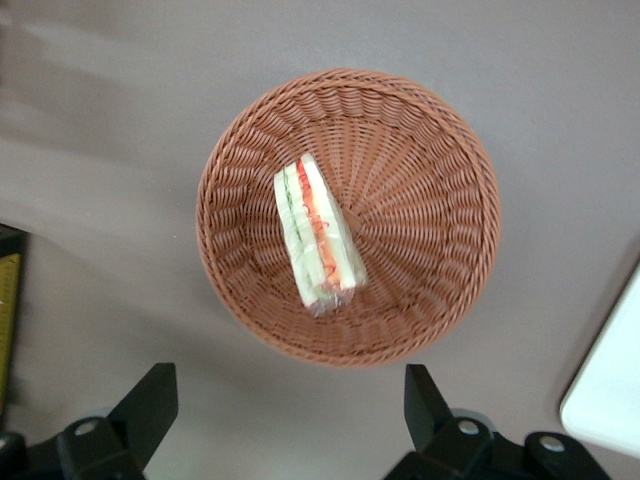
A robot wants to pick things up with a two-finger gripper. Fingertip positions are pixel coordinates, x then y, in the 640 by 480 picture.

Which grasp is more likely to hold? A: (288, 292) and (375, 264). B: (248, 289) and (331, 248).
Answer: A

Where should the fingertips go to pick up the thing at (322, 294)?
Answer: [[274, 275], [368, 237]]

